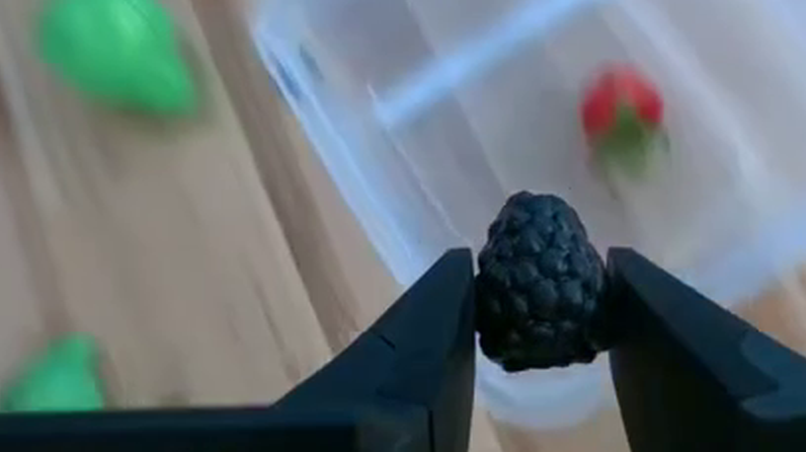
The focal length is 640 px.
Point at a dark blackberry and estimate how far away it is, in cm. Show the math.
Pixel: (542, 291)
Opposite edges: (543, 196), (543, 368)
Size in pixels = 368 - 196 = 172 px
Actual size ≈ 2.6 cm
Depth = focal length * actual size / size in pixels = 640 * 2.6 / 172 = 9.7 cm
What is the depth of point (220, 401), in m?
0.24
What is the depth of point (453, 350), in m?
0.07
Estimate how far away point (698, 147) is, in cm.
27.0
